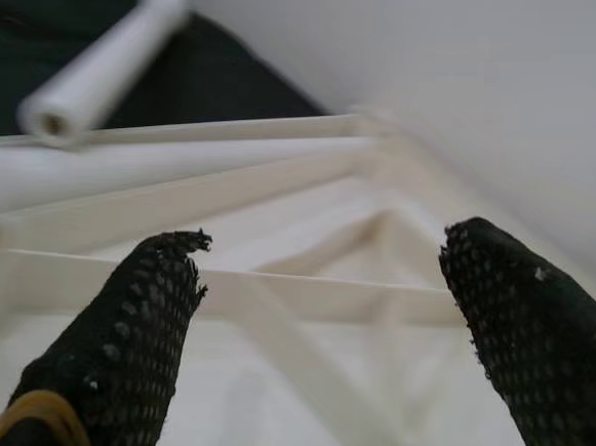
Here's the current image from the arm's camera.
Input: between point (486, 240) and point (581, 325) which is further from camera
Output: Point (486, 240).
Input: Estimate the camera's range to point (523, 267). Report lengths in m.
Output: 0.075 meters.
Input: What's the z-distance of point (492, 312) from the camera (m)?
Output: 0.078 meters.
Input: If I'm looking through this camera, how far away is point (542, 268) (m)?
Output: 0.074 meters.
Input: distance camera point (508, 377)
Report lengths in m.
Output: 0.074 meters.
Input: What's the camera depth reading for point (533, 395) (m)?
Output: 0.067 meters.
